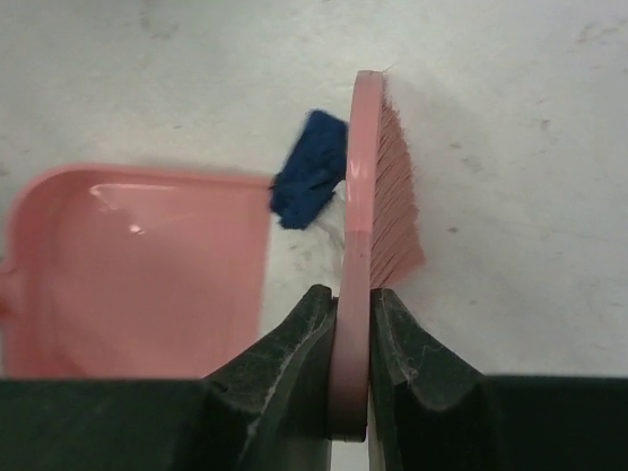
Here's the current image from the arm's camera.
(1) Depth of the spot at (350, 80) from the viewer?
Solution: 26 cm
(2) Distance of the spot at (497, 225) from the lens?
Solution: 26 cm
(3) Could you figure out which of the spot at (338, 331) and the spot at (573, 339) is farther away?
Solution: the spot at (573, 339)
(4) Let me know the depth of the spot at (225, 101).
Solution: 27 cm
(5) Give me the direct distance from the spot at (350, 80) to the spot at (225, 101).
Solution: 7 cm
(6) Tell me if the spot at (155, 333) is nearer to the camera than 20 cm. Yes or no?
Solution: no
